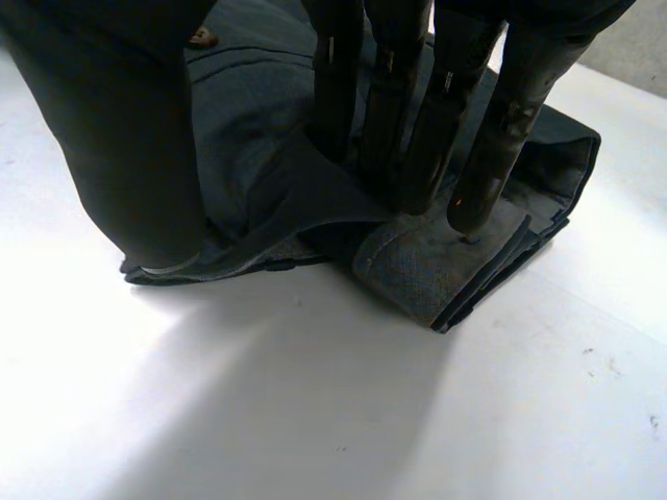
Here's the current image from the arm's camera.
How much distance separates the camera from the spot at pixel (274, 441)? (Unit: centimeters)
Approximately 12.7 cm.
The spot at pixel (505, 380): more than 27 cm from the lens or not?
no
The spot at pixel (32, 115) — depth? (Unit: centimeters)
The spot at pixel (32, 115) sits about 21.7 cm away.
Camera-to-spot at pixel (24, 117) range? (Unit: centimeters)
That's 21.4 cm.
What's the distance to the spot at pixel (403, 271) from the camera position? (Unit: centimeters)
Close to 16.1 cm.
